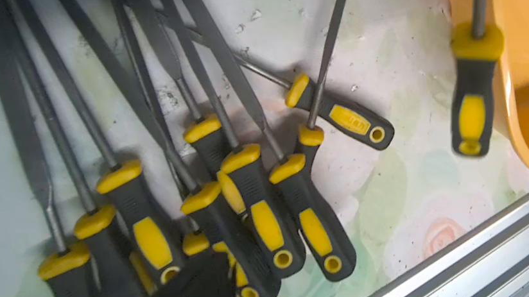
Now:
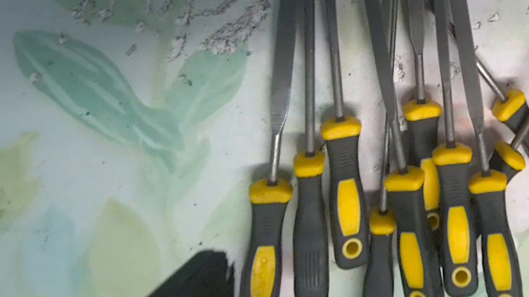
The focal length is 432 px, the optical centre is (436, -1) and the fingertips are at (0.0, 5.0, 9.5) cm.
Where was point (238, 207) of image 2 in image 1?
[39, 286]
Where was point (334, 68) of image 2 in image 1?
[88, 123]
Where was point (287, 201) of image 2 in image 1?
[85, 263]
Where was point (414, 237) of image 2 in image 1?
[224, 244]
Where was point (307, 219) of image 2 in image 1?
[111, 270]
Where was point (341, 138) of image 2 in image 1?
[120, 185]
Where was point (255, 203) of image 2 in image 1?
[48, 279]
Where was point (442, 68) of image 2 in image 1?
[204, 85]
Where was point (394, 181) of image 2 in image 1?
[188, 203]
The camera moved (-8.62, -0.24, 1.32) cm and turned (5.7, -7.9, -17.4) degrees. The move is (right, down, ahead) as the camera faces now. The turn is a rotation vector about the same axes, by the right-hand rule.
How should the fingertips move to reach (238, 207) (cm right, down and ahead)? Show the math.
In image 1: (39, 286)
Lens distortion: small
Without the rotation = (39, 286) rotated by (-5.7, 7.9, 17.4) degrees = (53, 193)
Disparity in x = 53 - 238 = -185 px
Pixels from centre = 53 - 436 = -383 px
Depth = (focal length * move right - pixels from centre * move ahead) / disparity = (432 * (-8.62) - (-383) * 1.32) / (-185) = (-3723.84 - (-505.56)) / (-185) = -3218.28 / (-185) = 17.4 cm
Right of the camera ≈ -8.0 cm
Down from the camera ≈ 7.8 cm
From the fingertips = (right, down, depth) - fingertips = (-8.0, 7.8, 17.4) - (0.0, 5.0, 9.5) = (-8.0, 2.8, 7.9) cm
Is that point where the fingertips would close? no
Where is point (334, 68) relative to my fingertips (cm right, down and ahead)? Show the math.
In image 1: (88, 123)
Lens distortion: small
Without the rotation = (88, 123) rotated by (-5.7, 7.9, 17.4) degrees = (146, 61)
Disparity in x = 146 - 334 = -188 px
Pixels from centre = 146 - 436 = -290 px
Depth = (focal length * move right - pixels from centre * move ahead) / disparity = (432 * (-8.62) - (-290) * 1.32) / (-188) = (-3723.84 - (-382.8)) / (-188) = -3341.04 / (-188) = 17.8 cm
Right of the camera ≈ -4.2 cm
Down from the camera ≈ 2.6 cm
From the fingertips = (right, down, depth) - fingertips = (-4.2, 2.6, 17.8) - (0.0, 5.0, 9.5) = (-4.2, -2.4, 8.3) cm
Is that point where the fingertips would close? no
